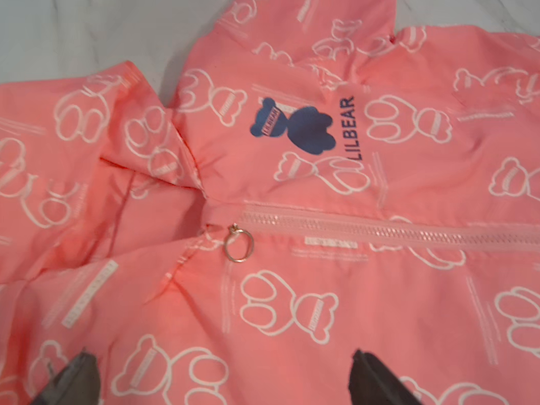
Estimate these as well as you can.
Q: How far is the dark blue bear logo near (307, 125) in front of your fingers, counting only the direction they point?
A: 212 millimeters
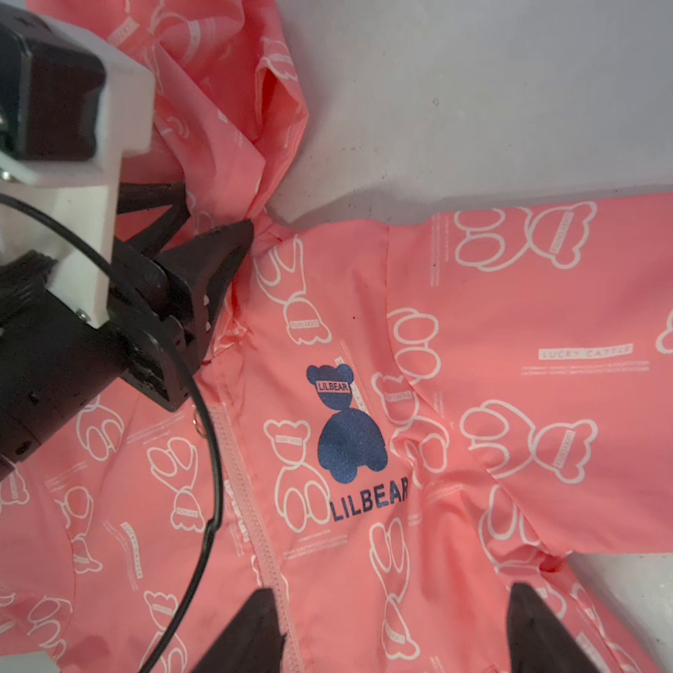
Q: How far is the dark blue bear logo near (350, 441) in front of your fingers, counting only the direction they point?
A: 142 millimeters
